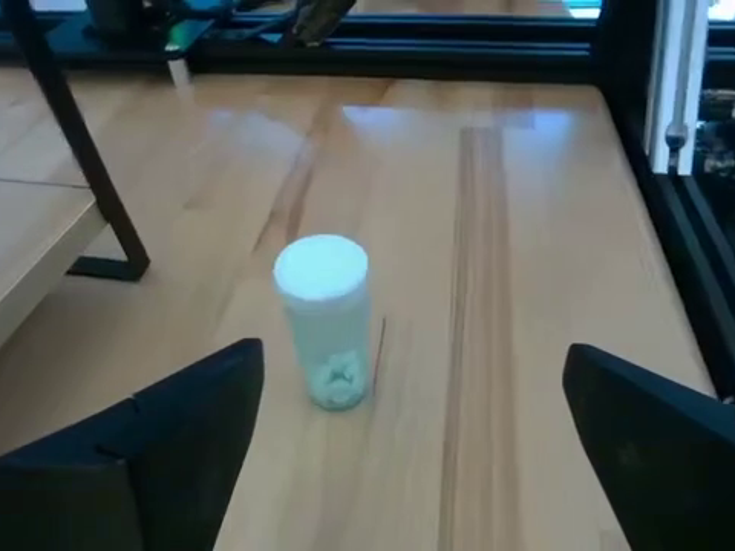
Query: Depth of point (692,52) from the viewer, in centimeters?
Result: 26 centimeters
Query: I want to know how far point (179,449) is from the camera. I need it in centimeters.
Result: 7 centimeters
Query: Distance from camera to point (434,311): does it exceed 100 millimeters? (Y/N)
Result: Y
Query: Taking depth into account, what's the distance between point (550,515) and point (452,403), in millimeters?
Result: 46 millimeters
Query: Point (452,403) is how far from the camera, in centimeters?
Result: 18 centimeters
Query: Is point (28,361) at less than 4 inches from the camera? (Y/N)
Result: N
